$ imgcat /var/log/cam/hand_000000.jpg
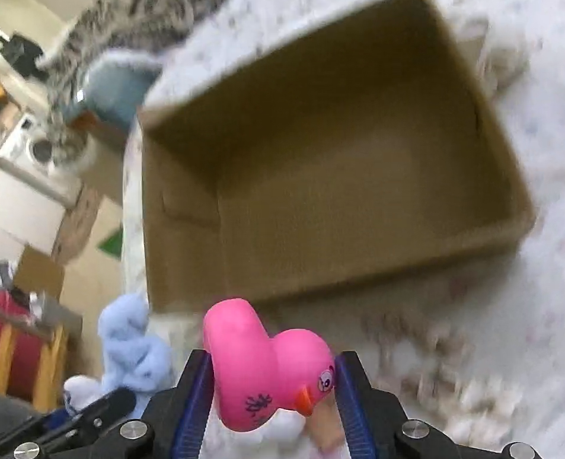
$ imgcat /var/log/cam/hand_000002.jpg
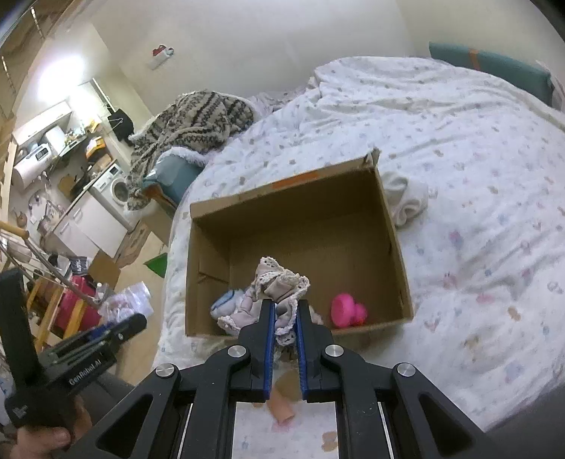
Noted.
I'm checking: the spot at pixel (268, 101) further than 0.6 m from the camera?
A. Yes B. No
A
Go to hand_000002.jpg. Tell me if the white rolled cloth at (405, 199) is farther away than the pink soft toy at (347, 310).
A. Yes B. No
A
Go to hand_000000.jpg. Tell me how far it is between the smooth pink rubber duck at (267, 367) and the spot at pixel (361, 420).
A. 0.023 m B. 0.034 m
B
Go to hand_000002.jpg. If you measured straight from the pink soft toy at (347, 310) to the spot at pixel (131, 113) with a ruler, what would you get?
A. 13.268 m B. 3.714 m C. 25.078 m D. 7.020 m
B
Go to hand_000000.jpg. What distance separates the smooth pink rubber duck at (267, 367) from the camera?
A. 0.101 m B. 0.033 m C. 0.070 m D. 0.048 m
A
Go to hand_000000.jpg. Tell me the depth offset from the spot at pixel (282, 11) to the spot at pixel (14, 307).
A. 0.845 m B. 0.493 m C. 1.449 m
A
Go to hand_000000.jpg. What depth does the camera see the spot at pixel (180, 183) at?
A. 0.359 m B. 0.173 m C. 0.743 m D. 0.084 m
A
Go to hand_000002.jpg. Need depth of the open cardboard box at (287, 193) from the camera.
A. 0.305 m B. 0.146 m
A
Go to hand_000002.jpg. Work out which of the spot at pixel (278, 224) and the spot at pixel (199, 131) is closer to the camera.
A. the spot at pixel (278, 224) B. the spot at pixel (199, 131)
A
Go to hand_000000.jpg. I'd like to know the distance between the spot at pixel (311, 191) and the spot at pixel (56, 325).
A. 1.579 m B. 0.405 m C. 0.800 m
A
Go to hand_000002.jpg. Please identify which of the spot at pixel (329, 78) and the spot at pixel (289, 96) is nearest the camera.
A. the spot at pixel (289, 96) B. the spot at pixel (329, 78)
B
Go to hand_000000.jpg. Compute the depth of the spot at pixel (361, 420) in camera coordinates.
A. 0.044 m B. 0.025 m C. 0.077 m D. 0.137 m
C
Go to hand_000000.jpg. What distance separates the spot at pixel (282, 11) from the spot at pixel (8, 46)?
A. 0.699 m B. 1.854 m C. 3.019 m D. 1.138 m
C
